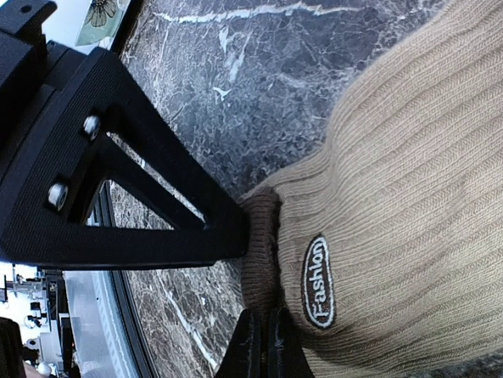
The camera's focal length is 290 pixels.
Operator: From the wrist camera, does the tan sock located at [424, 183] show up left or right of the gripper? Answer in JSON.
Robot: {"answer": "right"}
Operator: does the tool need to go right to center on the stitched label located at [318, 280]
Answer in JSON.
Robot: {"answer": true}
